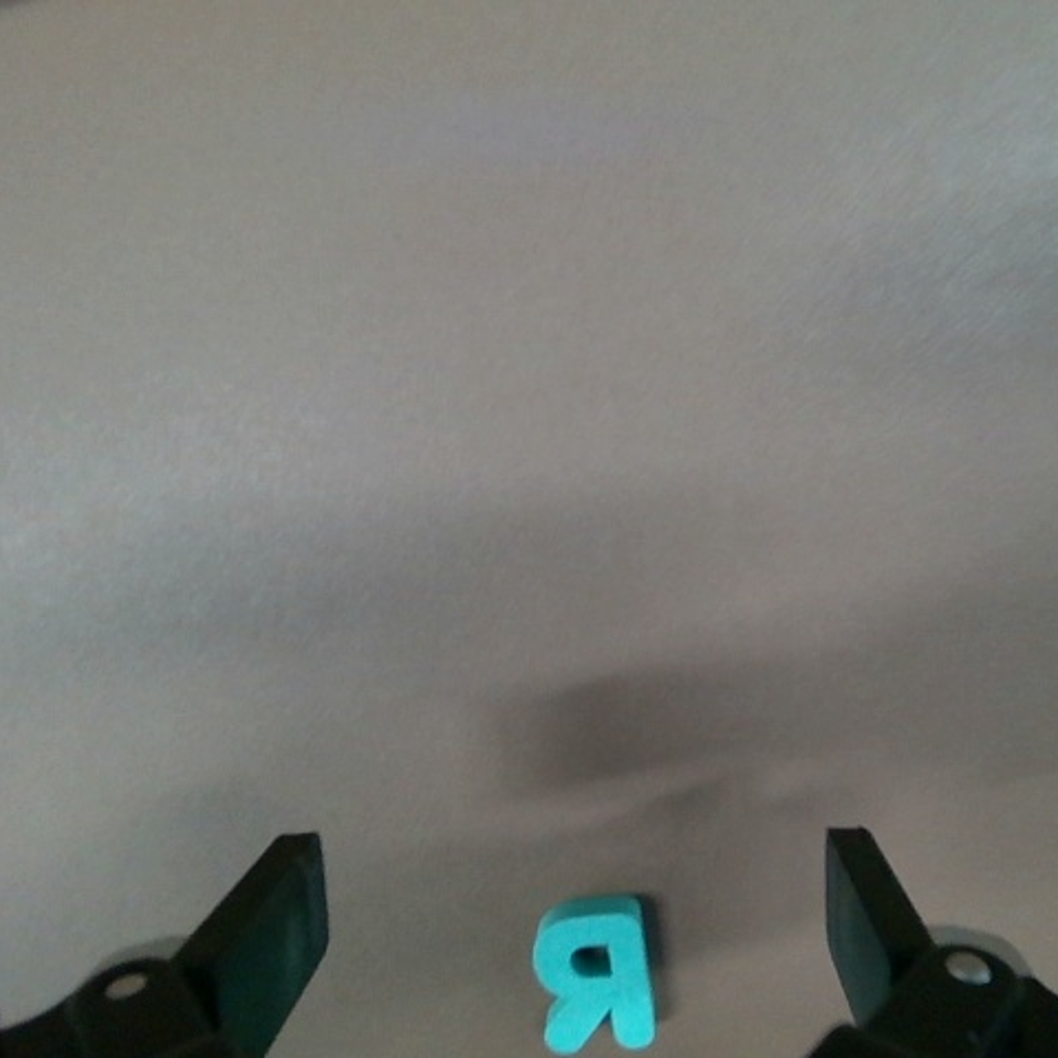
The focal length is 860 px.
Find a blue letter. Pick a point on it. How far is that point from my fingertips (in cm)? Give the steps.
Where the fingertips would meet: pixel (577, 843), depth ≈ 16.4 cm
Blue letter: pixel (591, 946), depth ≈ 19.5 cm
Ahead = object depth − fingertip depth = 19.5 − 16.4 = 3.1 cm
Right of the fingertips ≈ 0.1 cm
Down from the fingertips ≈ 3.6 cm
Straight-line distance = √(ahead² + right² + down²) = √(3.1² + 0.1² + 3.6²) = 4.8 cm
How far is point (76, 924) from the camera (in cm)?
20.5
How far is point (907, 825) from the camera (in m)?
0.19
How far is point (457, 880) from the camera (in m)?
0.20
